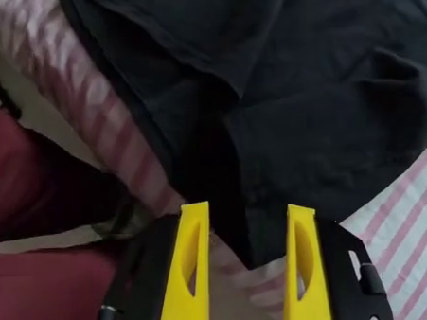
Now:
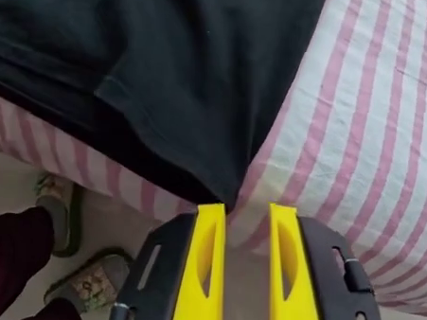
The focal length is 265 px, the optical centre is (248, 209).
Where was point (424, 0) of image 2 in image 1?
out of view
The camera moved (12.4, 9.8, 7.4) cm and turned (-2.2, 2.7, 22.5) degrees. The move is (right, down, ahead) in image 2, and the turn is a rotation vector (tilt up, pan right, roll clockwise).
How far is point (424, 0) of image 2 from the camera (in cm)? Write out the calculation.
Match in image 1: out of view, so can't triangulate
Depth by eye ≈ 28.5 cm
